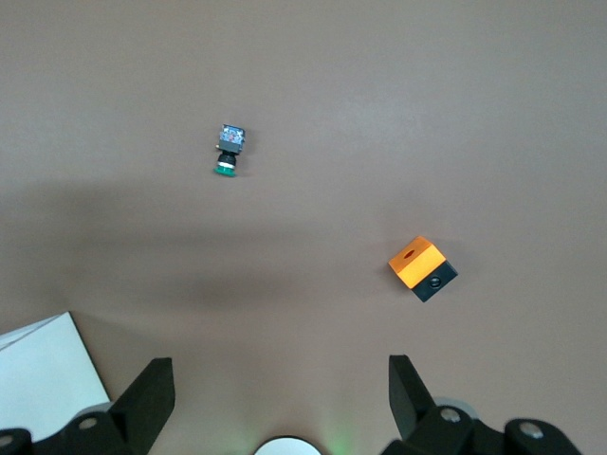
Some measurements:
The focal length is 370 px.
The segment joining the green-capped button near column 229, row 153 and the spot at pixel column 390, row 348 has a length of 45 cm.
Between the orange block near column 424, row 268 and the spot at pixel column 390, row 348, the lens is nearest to the orange block near column 424, row 268.
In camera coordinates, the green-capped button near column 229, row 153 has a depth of 60 cm.
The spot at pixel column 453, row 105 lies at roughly 59 cm from the camera.
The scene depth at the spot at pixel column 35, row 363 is 56 cm.
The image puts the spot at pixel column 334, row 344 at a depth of 67 cm.
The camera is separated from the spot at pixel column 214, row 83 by 60 cm.
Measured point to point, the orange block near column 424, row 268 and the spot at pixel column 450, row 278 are 4 cm apart.
